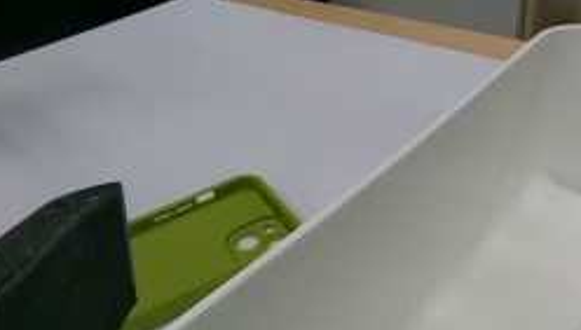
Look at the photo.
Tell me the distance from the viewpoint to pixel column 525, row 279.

Roughly 23.3 cm

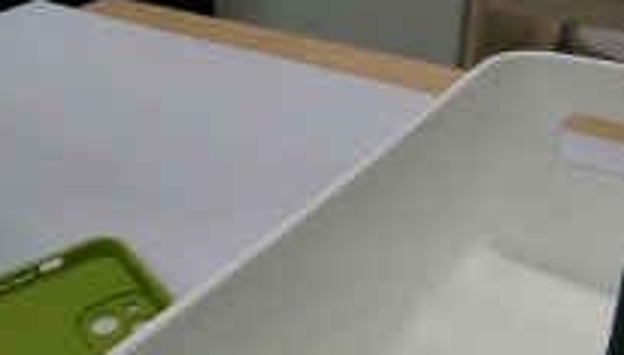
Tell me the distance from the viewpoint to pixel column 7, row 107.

Roughly 47.5 cm

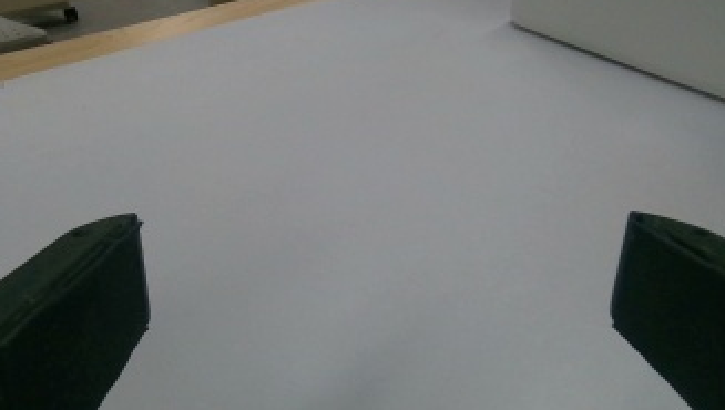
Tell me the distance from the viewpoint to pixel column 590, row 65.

Roughly 39.0 cm

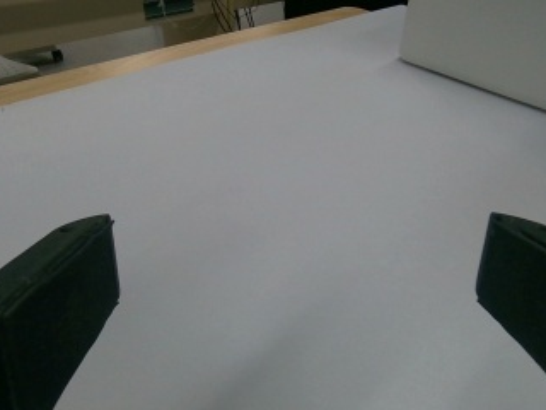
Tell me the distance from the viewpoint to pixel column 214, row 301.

Roughly 18.0 cm

